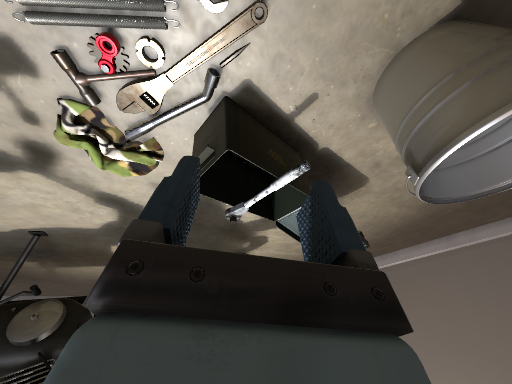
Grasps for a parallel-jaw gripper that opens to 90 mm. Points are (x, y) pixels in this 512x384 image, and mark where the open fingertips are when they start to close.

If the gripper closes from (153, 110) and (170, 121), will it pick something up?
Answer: No

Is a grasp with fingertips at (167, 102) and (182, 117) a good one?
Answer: Yes

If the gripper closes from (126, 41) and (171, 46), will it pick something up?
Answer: Yes

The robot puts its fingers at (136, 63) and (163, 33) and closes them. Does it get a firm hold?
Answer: Yes

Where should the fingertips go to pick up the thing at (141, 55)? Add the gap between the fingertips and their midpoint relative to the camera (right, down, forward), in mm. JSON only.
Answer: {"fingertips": [[130, 47], [170, 55]], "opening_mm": 65, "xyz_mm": [-189, -253, 348]}

